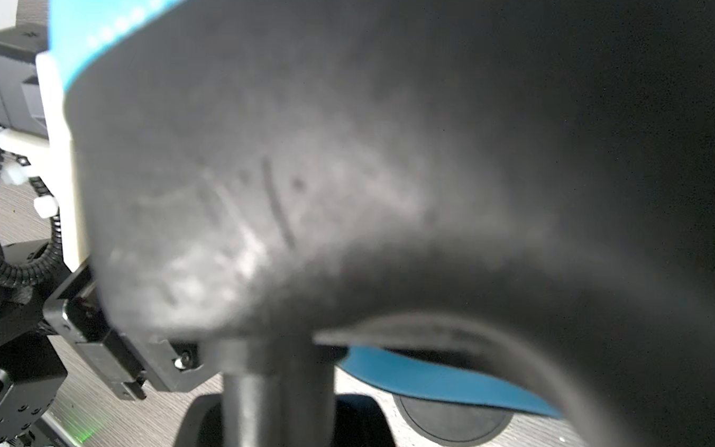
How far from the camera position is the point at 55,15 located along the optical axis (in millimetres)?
41

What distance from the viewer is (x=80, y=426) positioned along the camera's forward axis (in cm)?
34.0

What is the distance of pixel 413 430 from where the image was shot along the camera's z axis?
9.00 inches

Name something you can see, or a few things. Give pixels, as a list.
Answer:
- round stem (276, 429)

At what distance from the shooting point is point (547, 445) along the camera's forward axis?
8.15 inches

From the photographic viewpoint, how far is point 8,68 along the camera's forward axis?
0.102 meters

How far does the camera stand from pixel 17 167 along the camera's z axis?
114mm

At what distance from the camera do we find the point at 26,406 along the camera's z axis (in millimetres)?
172
